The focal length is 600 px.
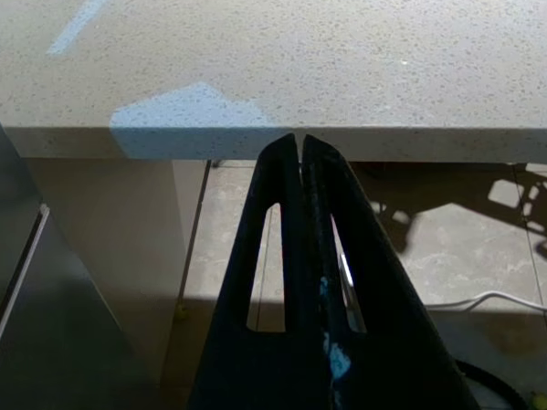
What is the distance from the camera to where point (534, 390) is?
3.670 ft

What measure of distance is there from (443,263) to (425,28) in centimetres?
85.4

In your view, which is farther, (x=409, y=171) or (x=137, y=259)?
(x=409, y=171)

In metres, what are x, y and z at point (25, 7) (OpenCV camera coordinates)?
(-0.262, -0.208, 0.602)

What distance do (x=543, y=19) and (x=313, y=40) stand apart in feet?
0.67

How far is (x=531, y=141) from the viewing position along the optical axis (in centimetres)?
45.5

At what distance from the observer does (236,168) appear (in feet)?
4.97

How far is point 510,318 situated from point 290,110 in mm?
917

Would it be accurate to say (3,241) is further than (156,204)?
No

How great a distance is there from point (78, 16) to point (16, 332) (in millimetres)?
322

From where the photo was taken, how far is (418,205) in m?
1.40

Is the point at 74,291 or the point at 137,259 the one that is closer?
the point at 74,291

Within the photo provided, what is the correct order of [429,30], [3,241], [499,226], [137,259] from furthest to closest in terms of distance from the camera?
1. [499,226]
2. [137,259]
3. [429,30]
4. [3,241]

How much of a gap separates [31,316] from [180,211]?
76.8 cm

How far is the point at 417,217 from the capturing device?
138.1 centimetres

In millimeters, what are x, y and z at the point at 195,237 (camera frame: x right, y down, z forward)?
(-180, 75, 1375)

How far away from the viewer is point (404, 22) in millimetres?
538

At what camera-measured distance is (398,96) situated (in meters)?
0.48

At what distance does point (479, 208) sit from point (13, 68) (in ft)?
3.65

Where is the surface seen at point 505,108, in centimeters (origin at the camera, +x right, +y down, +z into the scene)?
(17.9, -7.5, 46.0)

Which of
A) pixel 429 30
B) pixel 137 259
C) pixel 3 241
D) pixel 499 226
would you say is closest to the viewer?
pixel 3 241

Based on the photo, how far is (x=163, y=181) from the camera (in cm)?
109.5

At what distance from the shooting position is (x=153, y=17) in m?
0.57
